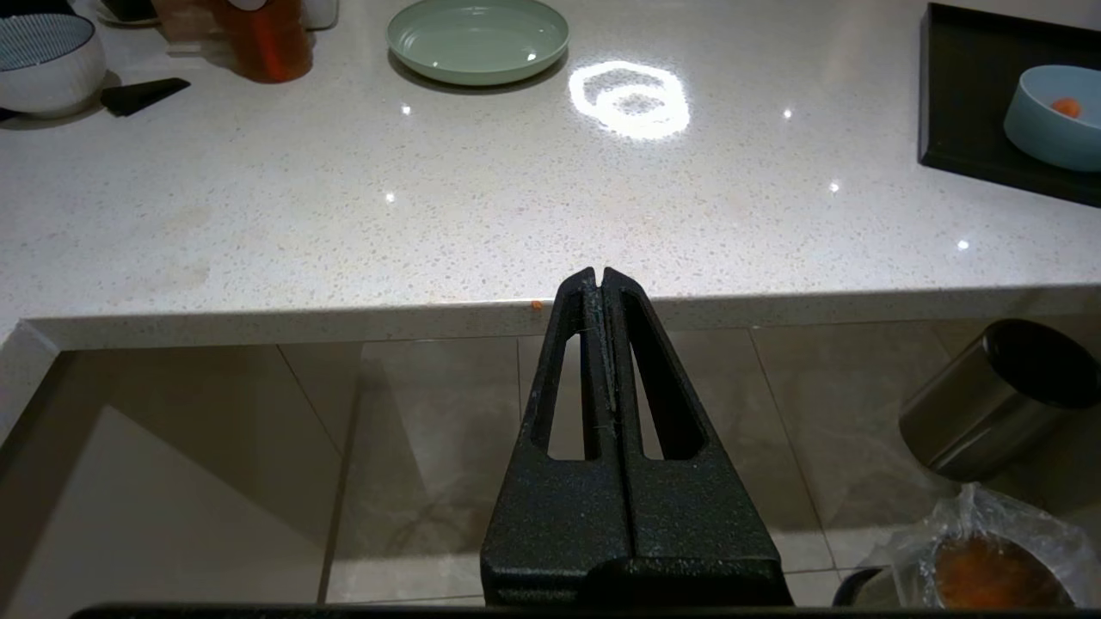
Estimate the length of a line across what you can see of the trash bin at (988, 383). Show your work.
True size ≈ 21.5 cm
Edge pixels: (965, 349), (1030, 445)
Apparent size = sqrt((1030 - 965)^2 + (445 - 349)^2) = 116 px
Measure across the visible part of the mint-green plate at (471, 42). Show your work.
True size ≈ 19.1 cm
Edge pixels: (389, 42), (566, 42)
Apparent size = 566 - 389 = 177 px
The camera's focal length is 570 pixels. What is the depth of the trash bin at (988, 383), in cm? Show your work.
Distance = focal length * true size / apparent size = 570 * 21.5 / 116 = 105.6 cm
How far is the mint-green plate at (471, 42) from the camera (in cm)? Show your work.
Distance = focal length * true size / apparent size = 570 * 19.1 / 177 = 61.5 cm
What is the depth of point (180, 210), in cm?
44.8
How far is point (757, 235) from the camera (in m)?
0.450
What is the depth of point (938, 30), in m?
0.695
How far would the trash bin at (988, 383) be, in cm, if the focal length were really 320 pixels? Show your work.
Distance = focal length * true size / apparent size = 320 * 21.5 / 116 = 59.3 cm
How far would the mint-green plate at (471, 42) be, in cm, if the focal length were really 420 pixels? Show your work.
Distance = focal length * true size / apparent size = 420 * 19.1 / 177 = 45.3 cm
